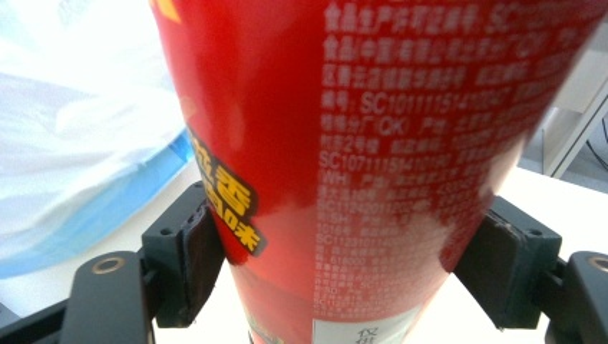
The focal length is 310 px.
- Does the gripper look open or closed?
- Open, around the red container
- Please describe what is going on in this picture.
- A red container covered in small pale printed text fills the middle of the view, with dark gripper parts on either side of it. It is above a pale surface, and a whitish, translucent plastic item with a blue band is on the left.
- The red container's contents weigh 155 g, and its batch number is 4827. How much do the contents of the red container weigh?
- 155 g
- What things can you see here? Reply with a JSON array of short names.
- ["red container with printed text", "dark gripper fingers", "whitish plastic item with a blue band", "pale surface"]
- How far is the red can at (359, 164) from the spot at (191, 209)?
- 0.048 metres
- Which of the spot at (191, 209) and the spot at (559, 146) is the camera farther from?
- The spot at (559, 146)
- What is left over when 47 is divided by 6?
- The remainder is 5, because 6 times 7 is 42.
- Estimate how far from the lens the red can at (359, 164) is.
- 0.045 metres
